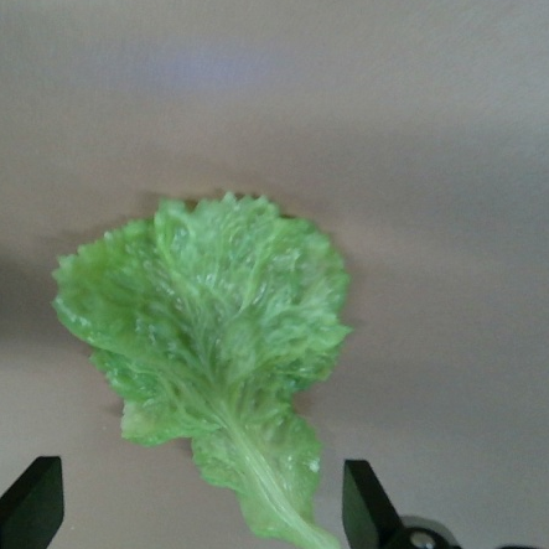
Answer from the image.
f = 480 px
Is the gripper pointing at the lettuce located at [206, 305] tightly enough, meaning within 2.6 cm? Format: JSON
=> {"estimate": false}
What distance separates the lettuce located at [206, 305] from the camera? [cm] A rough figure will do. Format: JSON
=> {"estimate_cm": 19}
